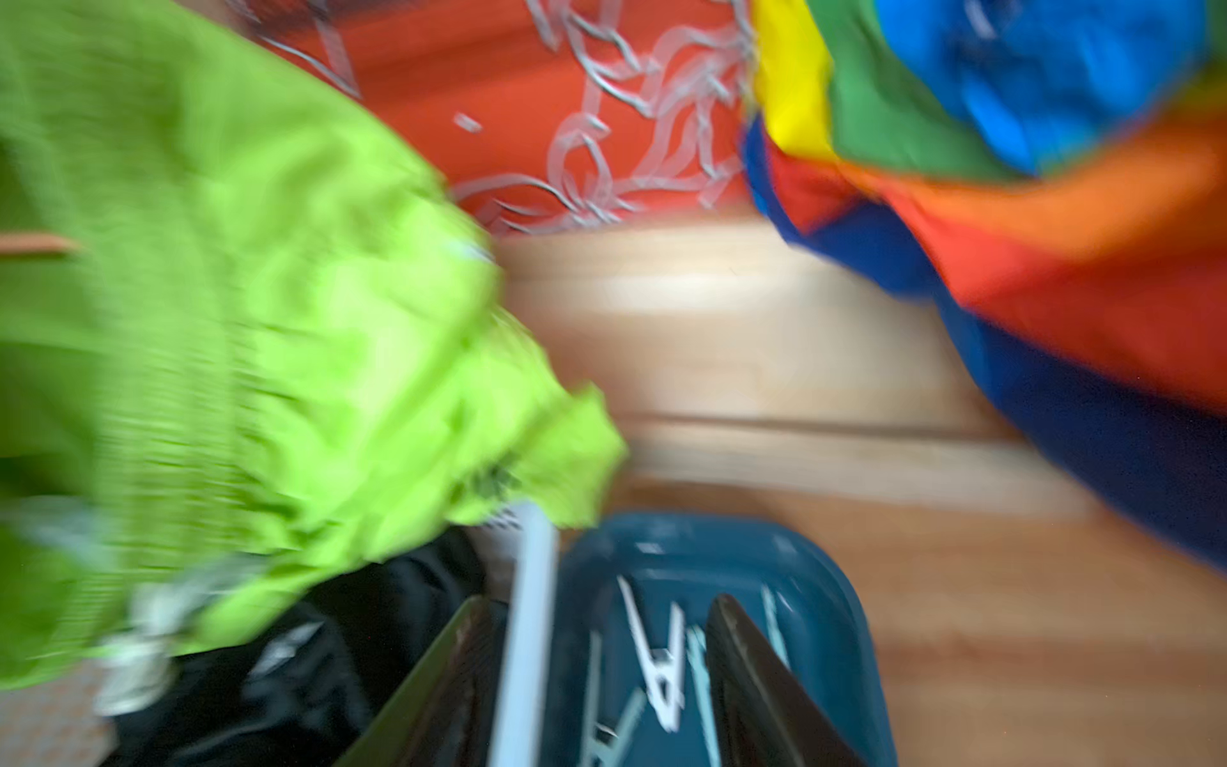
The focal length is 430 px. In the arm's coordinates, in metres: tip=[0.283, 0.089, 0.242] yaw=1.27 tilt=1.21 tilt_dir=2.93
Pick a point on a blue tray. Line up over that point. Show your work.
Blue tray: at (687, 557)
Going straight down, the gripper lands at: (684, 726)
Offset right in the picture ≈ 0.014 m
Offset up in the picture ≈ 0.084 m
Picture right, in the arm's axes = (cos(yaw), sin(yaw)) = (cos(1.27), sin(1.27)) = (0.296, 0.955)
Picture up, in the arm's axes = (-sin(yaw), cos(yaw)) = (-0.955, 0.296)
Move = offset right × picture right + offset up × picture up = 0.014 × (0.296, 0.955) + 0.084 × (-0.955, 0.296) = (-0.076, 0.038) m
Target = tip + move = (0.283, 0.089) + (-0.076, 0.038) = (0.207, 0.127) m
Length of the move = √((-0.076)² + 0.038²) = 0.085 m
Lined up before moving (within 0.02 m)? 0.085 ≥ 0.02, so no
